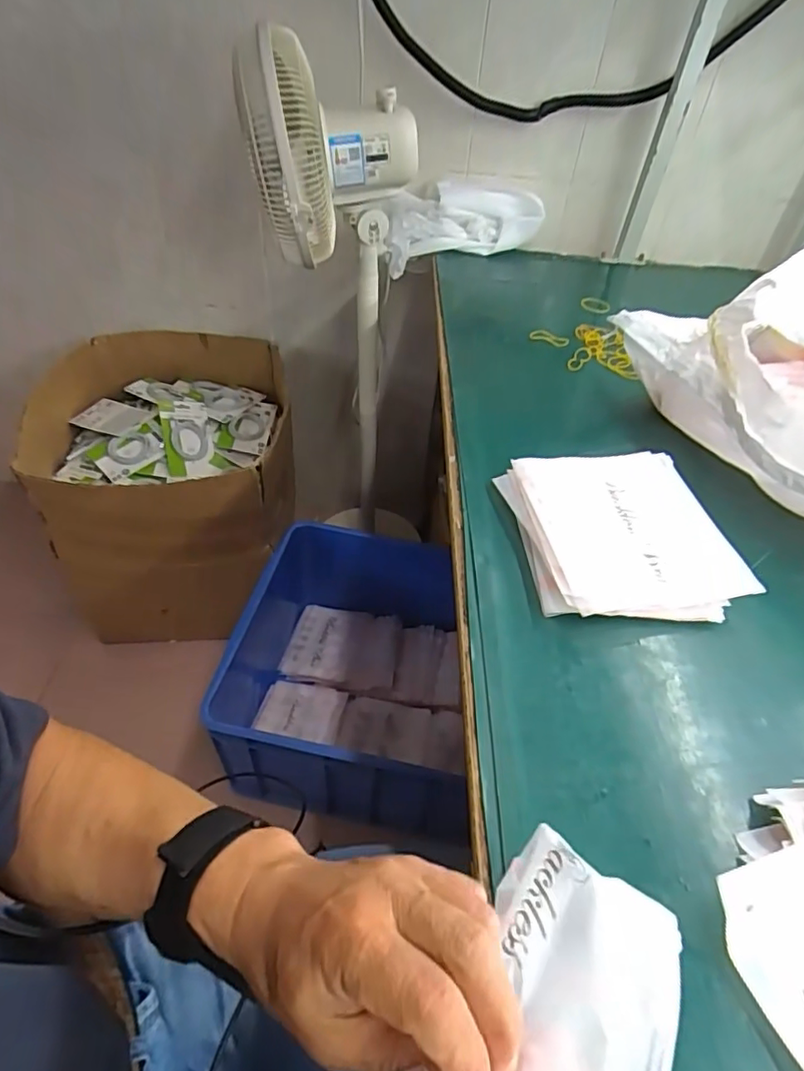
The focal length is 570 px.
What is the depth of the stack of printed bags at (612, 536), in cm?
53.9
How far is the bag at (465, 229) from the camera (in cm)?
105.0
